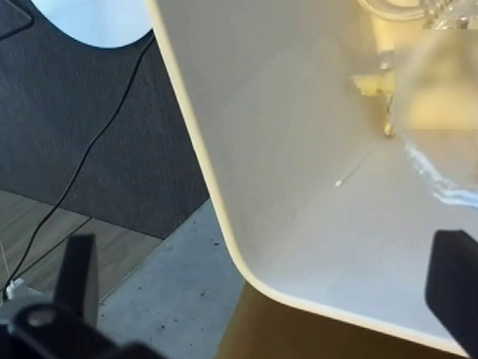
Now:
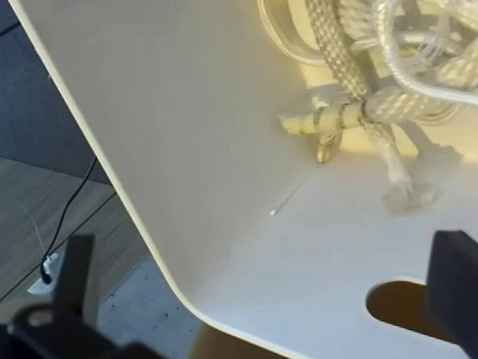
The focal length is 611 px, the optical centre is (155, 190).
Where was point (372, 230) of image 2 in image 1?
[462, 199]
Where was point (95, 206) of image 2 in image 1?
[66, 233]
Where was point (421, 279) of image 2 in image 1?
out of view
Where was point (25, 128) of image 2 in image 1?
out of view
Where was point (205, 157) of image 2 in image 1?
[275, 105]
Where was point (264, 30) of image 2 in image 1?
out of view
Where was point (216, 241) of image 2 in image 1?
[278, 205]
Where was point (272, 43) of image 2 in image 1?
out of view
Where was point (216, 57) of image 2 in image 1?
out of view
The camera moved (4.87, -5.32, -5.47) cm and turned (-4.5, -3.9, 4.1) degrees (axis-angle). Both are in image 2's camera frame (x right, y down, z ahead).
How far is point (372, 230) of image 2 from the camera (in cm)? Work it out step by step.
In image 1: (462, 199)
Lens distortion: small
Corrected for the turn = (462, 199) rotated by (4.5, 3.9, -4.1) degrees = (515, 126)
Shift in x = 515 - 372 = 143 px
Pixels from centre = 515 - 155 = 360 px
Depth = (focal length · move right - pixels from centre · move ahead) / shift = (611 · 4.87 - 360 · (-5.47)) / 143 = (2975.57 - (-1969.2)) / 143 = 4944.77 / 143 = 34.6 cm
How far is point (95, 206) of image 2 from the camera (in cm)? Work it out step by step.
In image 1: (66, 233)
Lens distortion: small
Corrected for the turn = (66, 233) rotated by (4.5, 3.9, -4.1) degrees = (110, 190)
Shift in y = 190 - 206 = -16 px
Pixels from centre = 190 - 190 = 0 px
Depth = (focal length · move down - pixels from centre · move ahead) / shift = (611 · (-5.32) - 0 · (-5.47)) / (-16) = (-3250.52 - 0) / (-16) = -3250.52 / (-16) = 203.2 cm
